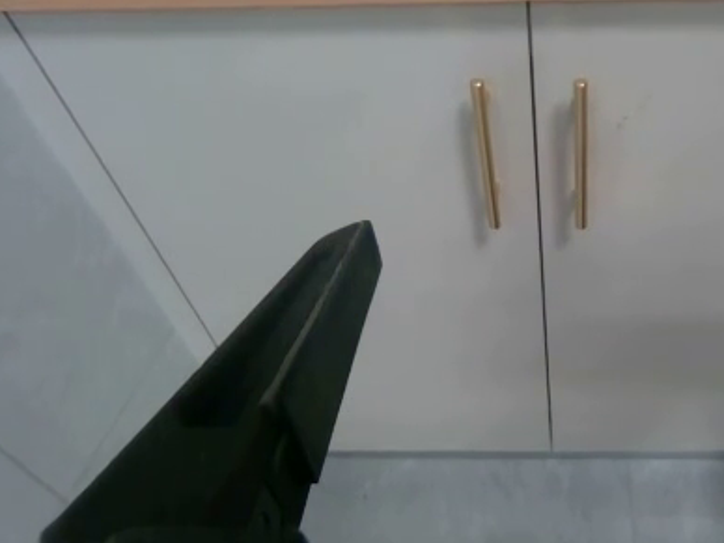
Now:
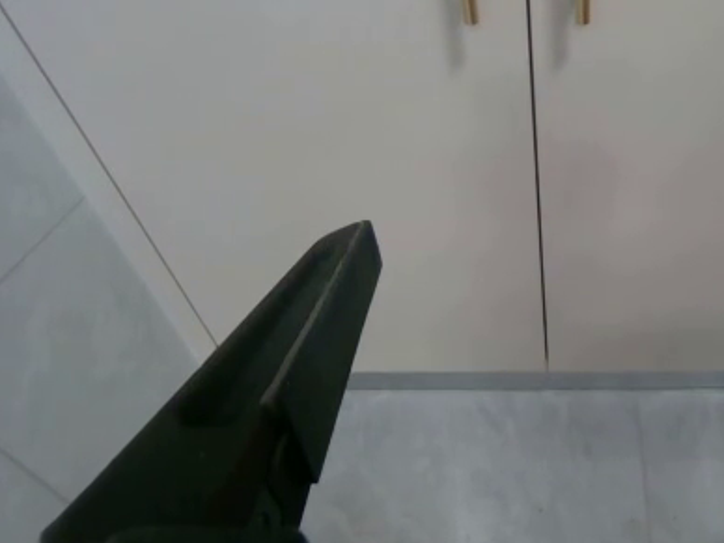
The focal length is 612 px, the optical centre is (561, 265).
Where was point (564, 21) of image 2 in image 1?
[567, 216]
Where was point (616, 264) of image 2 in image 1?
[610, 376]
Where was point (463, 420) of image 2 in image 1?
[478, 486]
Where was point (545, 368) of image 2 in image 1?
[549, 447]
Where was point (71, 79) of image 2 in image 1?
[174, 252]
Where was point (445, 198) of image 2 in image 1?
[468, 331]
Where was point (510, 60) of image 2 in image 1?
[524, 242]
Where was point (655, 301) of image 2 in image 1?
[643, 402]
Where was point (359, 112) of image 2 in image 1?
[401, 275]
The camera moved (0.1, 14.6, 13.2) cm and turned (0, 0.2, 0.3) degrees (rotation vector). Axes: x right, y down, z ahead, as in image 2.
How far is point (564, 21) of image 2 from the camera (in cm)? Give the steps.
Match in image 1: (567, 216)
Lens distortion: small
Corrected for the turn = (567, 216) rotated by (0, -0.2, -0.3) degrees = (565, 216)
Shift in y = 216 − 21 = 195 px
Pixels from centre = 216 − 265 = -49 px
Depth = (focal length × move down − pixels from centre × move ahead) ÷ shift = (612 × 14.6 − (-49) × 13.2) ÷ 195 = (8935.2 − (-646.8)) ÷ 195 = 9582 ÷ 195 = 49.1 cm
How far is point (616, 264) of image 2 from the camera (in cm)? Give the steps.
Match in image 1: (610, 376)
Lens distortion: small
Corrected for the turn = (610, 376) rotated by (0, -0.2, -0.3) degrees = (608, 376)
Shift in y = 376 − 264 = 112 px
Pixels from centre = 376 − 265 = 111 px
Depth = (focal length × move down − pixels from centre × move ahead) ÷ shift = (612 × 14.6 − 111 × 13.2) ÷ 112 = (8935.2 − 1465.2) ÷ 112 = 7470 ÷ 112 = 66.7 cm
